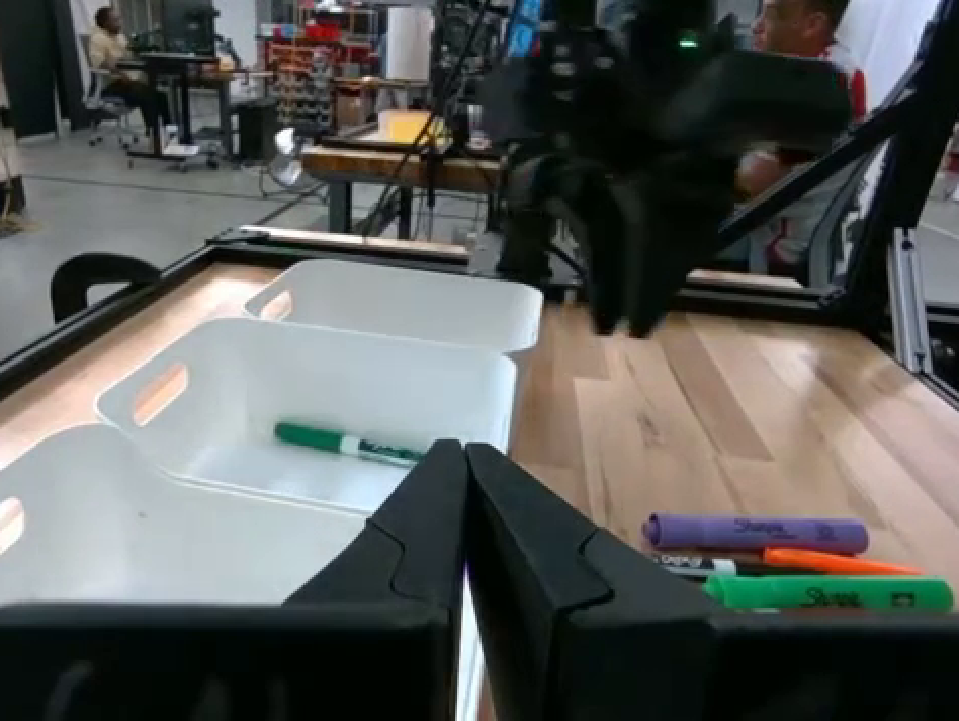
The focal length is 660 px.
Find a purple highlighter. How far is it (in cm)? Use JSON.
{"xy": [674, 531], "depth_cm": 35.3}
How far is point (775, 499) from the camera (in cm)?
40.6
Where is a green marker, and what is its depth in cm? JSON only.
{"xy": [326, 440], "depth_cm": 41.8}
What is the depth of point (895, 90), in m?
0.626
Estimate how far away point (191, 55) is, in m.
4.182
